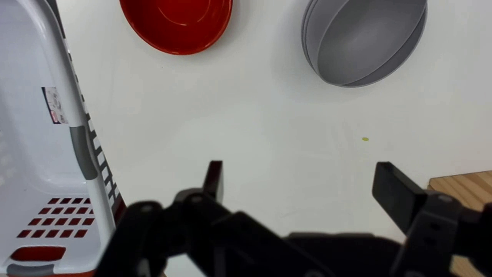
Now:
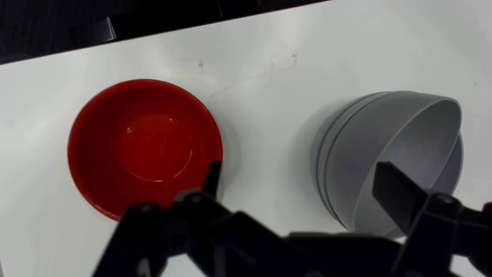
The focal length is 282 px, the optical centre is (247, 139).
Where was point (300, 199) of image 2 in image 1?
[292, 55]
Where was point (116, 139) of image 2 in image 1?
out of view
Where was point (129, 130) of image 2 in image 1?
out of view
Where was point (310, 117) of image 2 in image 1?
out of view
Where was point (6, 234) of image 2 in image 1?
[76, 53]
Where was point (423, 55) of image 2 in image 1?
out of view
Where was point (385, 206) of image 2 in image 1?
on the gripper
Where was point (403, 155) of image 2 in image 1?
[381, 24]
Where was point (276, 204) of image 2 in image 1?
[272, 57]
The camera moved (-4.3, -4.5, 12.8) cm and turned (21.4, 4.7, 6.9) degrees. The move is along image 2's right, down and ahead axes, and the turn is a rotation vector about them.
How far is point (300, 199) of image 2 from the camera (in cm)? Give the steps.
Same point in image 1: (292, 55)
Lens distortion: small
With the camera's turn undone = (292, 55) rotated by (-21.4, -4.7, -6.9) degrees = (263, 160)
Shift in y = 160 - 199 = -39 px
Pixels from centre = 160 - 139 = 21 px
Depth = (focal length * move down - pixels from centre * move ahead) / shift = (282 * (-4.5) - 21 * 12.8) / (-39) = (-1269 - 268.8) / (-39) = -1537.8 / (-39) = 39.4 cm
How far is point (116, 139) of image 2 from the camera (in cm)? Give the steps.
Same point in image 1: out of view, so can't triangulate
Estimated depth ≈ 35.0 cm
